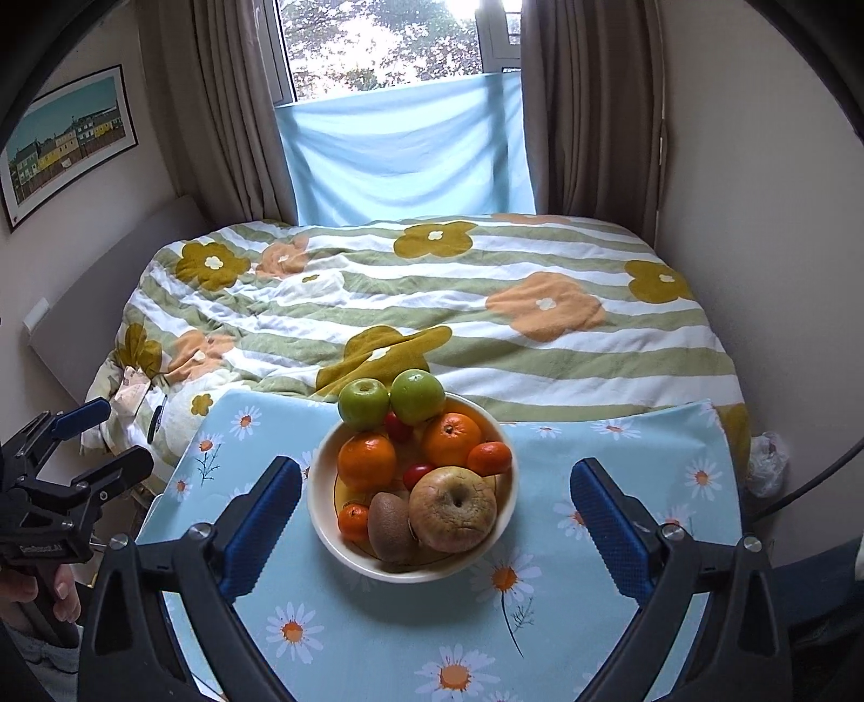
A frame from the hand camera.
How many metres is the green apple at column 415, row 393 from the camera along each axis? The axes are x right, y up, z backward; give signed x, y, z.
=> (-0.017, -0.023, -0.310)
